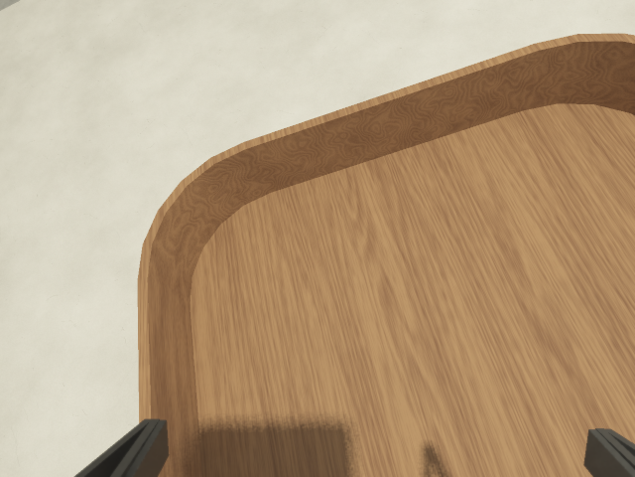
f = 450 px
In this image, the depth of point (482, 136) is roughly 27.0 cm.
In this image, the depth of the tray at (406, 280) is roughly 24.0 cm.
In this image, the depth of point (487, 297) is roughly 22.6 cm.
In this image, the depth of point (457, 393) is roughly 20.9 cm.
In this image, the depth of point (267, 335) is roughly 24.4 cm.
In this image, the depth of point (621, 378) is roughly 19.7 cm.
